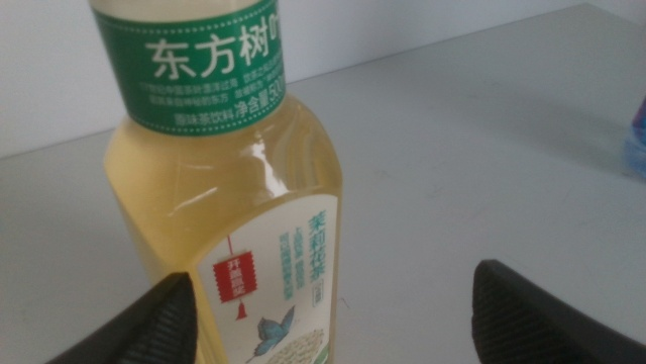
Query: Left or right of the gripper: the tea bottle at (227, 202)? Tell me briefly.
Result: From the hand's current position, the tea bottle at (227, 202) is to the left.
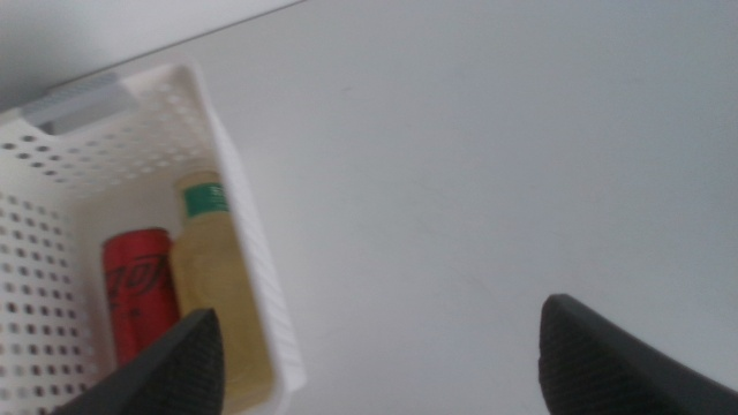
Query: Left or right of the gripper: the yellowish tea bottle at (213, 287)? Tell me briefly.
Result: From the hand's current position, the yellowish tea bottle at (213, 287) is to the left.
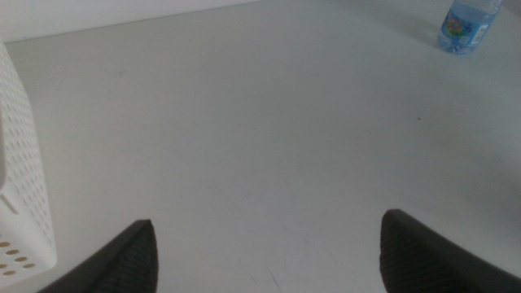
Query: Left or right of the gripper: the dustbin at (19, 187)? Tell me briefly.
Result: From the hand's current position, the dustbin at (19, 187) is to the left.
